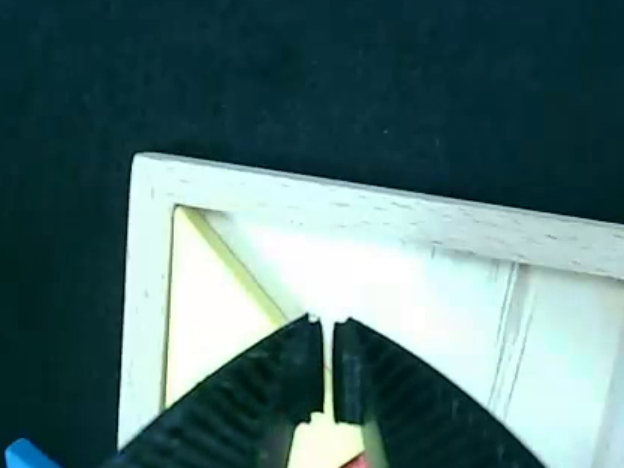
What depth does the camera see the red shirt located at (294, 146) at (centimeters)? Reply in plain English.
No red shirt in view, so I can't say.
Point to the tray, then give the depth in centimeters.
(407, 220), 14.8 centimetres
